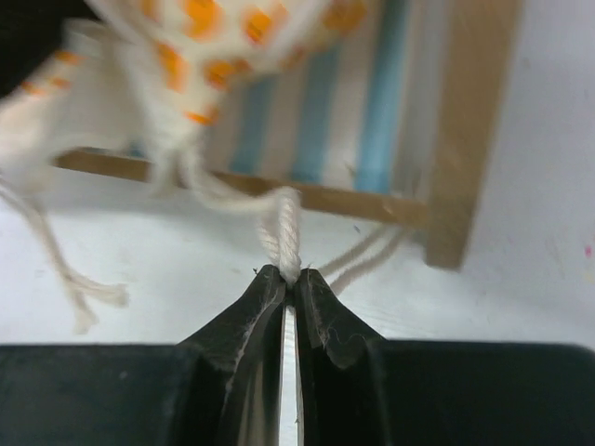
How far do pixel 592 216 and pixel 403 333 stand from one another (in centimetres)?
14.3

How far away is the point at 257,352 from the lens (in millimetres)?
70

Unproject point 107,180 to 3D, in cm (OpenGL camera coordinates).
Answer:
(-18.8, 4.2, -39.7)

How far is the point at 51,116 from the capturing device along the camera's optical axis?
0.19 meters

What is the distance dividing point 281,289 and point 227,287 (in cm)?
23.2

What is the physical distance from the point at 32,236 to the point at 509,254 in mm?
457

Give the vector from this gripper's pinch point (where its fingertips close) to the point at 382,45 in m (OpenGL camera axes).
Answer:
(0.047, 0.111, -0.060)

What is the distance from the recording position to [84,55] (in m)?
0.19

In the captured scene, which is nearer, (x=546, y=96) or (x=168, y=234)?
(x=546, y=96)

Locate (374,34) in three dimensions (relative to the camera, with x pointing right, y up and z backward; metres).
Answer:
(0.040, 0.099, -0.211)

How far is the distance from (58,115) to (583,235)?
1.012ft

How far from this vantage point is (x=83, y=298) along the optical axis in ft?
1.31

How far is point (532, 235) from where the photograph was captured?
0.861ft

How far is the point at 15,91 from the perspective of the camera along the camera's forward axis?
0.533 feet

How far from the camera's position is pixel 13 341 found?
0.43 meters

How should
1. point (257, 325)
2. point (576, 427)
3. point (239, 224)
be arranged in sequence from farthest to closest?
point (239, 224), point (257, 325), point (576, 427)

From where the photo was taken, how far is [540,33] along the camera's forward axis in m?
0.27

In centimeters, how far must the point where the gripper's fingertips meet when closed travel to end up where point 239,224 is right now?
19.8

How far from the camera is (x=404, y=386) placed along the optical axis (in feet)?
0.10

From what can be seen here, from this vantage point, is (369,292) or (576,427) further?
(369,292)

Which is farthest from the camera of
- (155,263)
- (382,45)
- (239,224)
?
(155,263)

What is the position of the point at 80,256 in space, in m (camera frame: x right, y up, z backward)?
(-0.219, -0.034, -0.404)

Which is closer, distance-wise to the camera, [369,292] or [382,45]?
[382,45]

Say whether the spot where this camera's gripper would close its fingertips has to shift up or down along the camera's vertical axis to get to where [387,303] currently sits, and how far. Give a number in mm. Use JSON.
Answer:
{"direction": "down", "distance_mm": 40}

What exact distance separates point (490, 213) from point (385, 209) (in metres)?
0.12

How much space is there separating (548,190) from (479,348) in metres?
0.27

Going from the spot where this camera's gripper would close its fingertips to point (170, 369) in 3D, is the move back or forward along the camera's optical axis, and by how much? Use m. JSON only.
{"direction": "back", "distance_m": 0.117}
